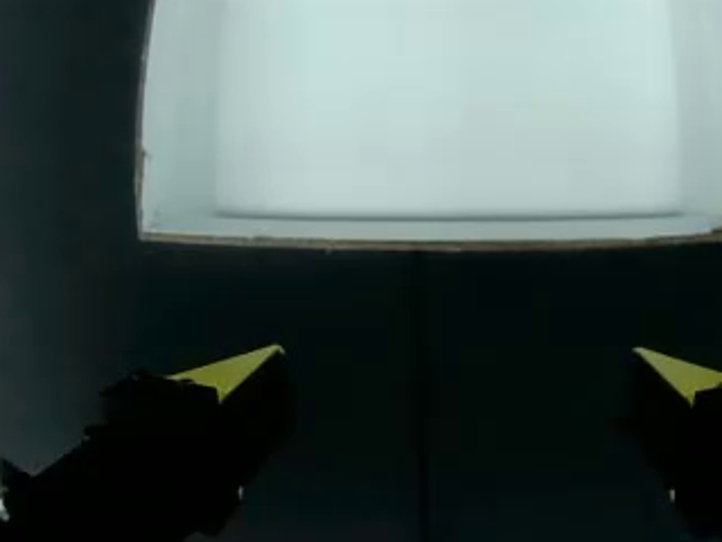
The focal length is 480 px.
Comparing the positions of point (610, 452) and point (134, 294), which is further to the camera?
point (134, 294)

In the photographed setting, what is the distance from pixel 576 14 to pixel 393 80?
0.15 m

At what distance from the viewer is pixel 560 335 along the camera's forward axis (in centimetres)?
34.4

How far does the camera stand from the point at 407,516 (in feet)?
1.33

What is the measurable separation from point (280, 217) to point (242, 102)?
98mm

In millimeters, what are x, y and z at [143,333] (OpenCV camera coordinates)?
(-211, 67, 427)

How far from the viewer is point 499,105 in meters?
0.32

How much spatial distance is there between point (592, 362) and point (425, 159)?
20.7cm

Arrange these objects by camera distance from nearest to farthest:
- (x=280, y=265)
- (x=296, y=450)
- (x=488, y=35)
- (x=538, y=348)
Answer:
(x=488, y=35)
(x=538, y=348)
(x=280, y=265)
(x=296, y=450)

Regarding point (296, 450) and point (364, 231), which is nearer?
point (364, 231)

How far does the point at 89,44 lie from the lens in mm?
391

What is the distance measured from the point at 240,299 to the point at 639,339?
0.33 meters

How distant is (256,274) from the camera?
1.267ft

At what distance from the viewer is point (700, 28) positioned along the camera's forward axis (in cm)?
22.9

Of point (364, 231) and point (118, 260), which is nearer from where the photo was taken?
point (364, 231)

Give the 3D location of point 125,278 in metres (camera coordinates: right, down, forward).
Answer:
(-0.228, 0.017, 0.420)

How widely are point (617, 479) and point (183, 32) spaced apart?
510 millimetres

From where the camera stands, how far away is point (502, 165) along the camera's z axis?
32.9 centimetres

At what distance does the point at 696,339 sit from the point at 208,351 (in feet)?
1.36

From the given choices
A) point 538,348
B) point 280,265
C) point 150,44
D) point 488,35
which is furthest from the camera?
point 280,265

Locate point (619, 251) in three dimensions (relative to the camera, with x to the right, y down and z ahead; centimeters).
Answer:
(19.3, -0.9, 32.2)

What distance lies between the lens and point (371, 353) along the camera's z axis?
37.8 cm

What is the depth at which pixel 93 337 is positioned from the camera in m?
0.45
